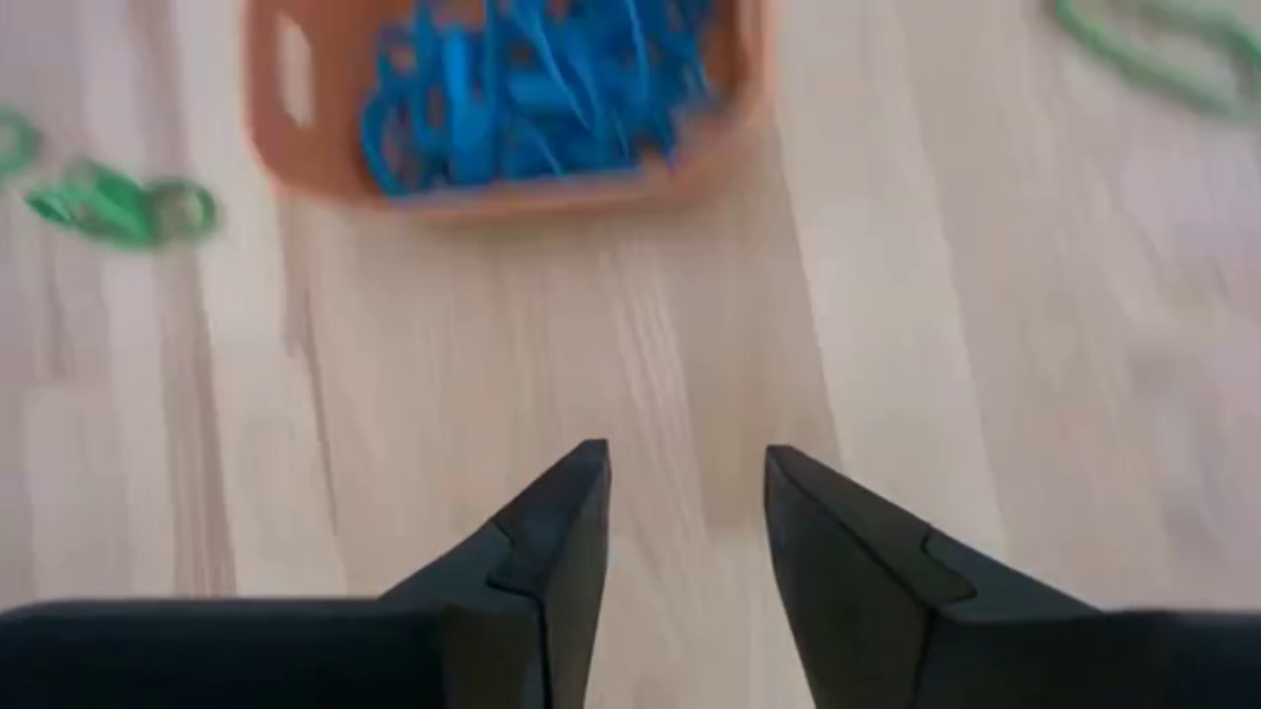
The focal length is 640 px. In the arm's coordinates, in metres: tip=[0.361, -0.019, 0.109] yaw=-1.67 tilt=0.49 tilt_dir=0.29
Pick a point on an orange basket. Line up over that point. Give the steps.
Orange basket: pixel (308, 148)
Going straight down, the gripper lands at: (730, 441)
Error right in the image ~ -0.134 m
Error up in the image ~ 0.095 m
Image right, in the arm's axes = (cos(yaw), sin(yaw)) = (cos(-1.67), sin(-1.67)) = (-0.099, -0.995)
Image up, in the arm's axes = (-sin(yaw), cos(yaw)) = (0.995, -0.099)
Move = error right * image right + error up * image up = -0.134 * (-0.099, -0.995) + 0.095 * (0.995, -0.099) = (0.108, 0.124) m
New position = tip + move = (0.361, -0.019) + (0.108, 0.124) = (0.469, 0.105) m
Length of the move = sqrt(0.108**2 + 0.124**2) = 0.164 m
Lined up already (within 0.02 m)? 0.164 >= 0.02, so no
